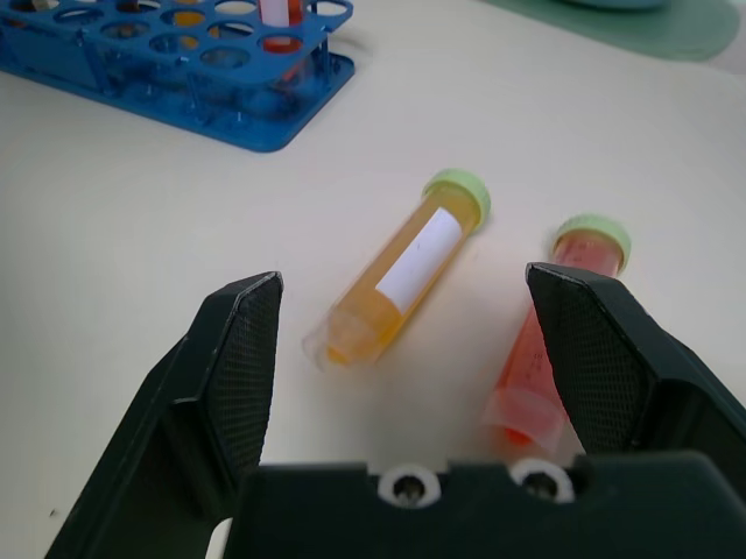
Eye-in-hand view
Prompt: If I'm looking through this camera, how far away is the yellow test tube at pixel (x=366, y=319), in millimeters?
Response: 170 mm

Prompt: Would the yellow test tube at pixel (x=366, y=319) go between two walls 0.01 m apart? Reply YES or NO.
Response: NO

